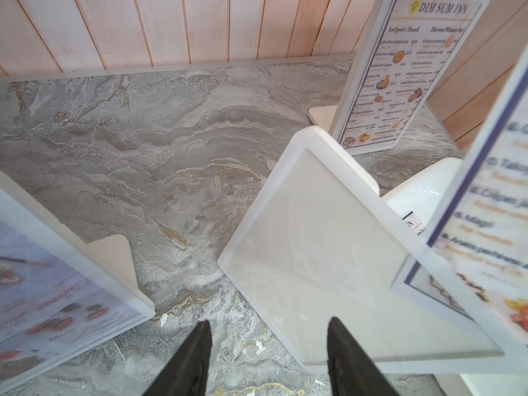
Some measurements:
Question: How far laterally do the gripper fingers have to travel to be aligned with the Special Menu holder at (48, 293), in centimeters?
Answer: My estimate is 14.3 centimeters left.

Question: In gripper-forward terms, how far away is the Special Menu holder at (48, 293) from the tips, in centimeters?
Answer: The Special Menu holder at (48, 293) is 4.1 centimeters ahead.

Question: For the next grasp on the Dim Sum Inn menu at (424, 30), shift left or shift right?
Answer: Right, no doubt.

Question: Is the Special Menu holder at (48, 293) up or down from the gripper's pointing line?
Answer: For pointing at the Special Menu holder at (48, 293), the required vertical shift in the end effector's frame is down.

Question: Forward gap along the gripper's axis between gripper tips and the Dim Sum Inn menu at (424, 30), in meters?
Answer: 0.260 meters more.

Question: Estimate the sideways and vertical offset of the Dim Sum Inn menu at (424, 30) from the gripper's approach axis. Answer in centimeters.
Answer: To center the Dim Sum Inn menu at (424, 30) on the tool axis, the gripper moves 18.7 centimeters right and 14.0 centimeters up.

